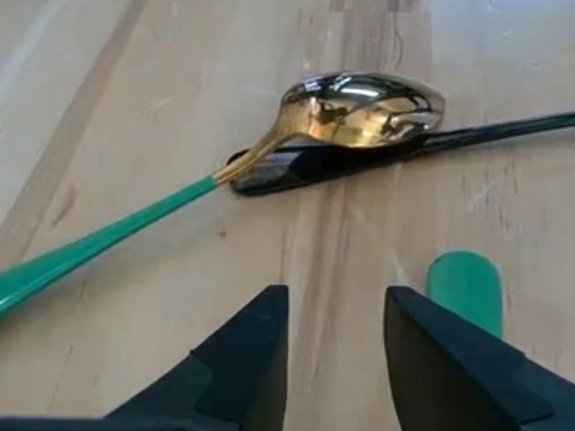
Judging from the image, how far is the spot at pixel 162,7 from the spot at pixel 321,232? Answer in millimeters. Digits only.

149

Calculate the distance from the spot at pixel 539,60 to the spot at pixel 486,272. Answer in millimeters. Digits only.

104

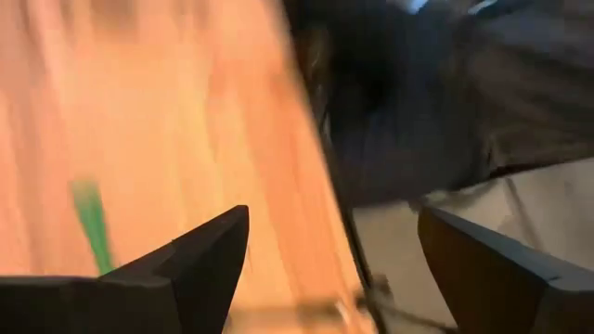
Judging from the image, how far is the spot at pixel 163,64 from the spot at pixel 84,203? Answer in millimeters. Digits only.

171

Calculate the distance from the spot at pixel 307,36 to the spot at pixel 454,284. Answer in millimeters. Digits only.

478

